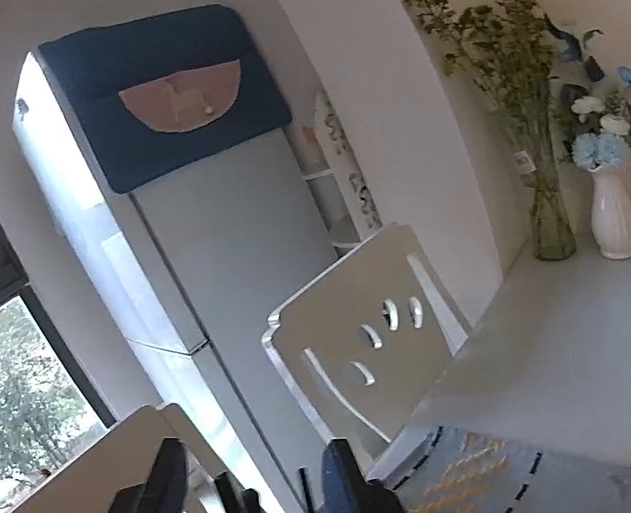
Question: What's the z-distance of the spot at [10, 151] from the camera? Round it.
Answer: ~125 cm

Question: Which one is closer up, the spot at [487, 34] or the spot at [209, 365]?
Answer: the spot at [487, 34]

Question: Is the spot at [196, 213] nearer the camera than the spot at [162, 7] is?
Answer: yes

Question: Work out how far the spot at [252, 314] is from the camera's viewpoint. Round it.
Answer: ~106 cm

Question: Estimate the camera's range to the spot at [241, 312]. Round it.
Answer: ~104 cm

